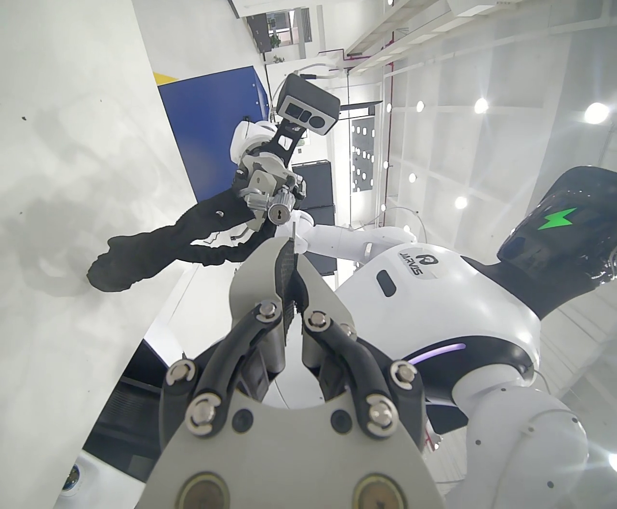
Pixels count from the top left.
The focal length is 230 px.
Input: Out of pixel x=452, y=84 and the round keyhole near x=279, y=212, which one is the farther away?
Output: pixel x=452, y=84
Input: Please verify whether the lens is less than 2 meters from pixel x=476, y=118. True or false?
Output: false
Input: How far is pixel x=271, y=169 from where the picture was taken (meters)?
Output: ~0.284 meters
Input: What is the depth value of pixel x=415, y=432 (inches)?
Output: ~2.2 inches
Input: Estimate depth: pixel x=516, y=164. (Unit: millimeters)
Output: ~3433 millimeters
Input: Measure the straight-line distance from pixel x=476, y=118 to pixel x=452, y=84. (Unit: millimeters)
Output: ~930 millimeters
